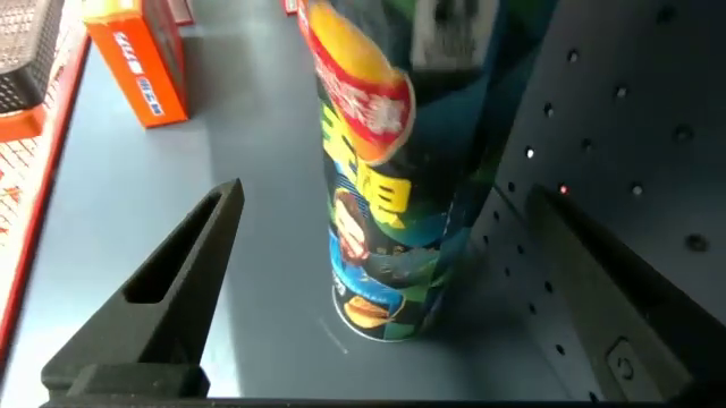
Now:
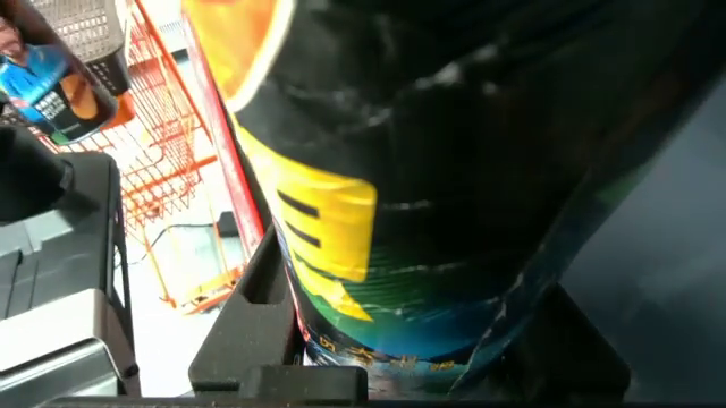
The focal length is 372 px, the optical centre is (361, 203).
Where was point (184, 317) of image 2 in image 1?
hidden
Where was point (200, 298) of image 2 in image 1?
hidden
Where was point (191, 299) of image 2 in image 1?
hidden
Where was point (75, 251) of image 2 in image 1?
out of view
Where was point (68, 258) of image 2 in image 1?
out of view
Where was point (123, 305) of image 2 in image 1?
out of view
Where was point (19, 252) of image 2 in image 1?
out of view
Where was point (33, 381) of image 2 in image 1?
out of view
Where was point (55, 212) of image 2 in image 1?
out of view
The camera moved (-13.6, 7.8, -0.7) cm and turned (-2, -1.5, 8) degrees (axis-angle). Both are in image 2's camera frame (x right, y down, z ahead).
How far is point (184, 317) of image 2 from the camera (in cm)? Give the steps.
In image 1: hidden, so can't triangulate
Depth by eye: about 115.4 cm
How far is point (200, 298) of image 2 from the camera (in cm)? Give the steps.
In image 1: hidden, so can't triangulate
Depth by eye: about 114.7 cm
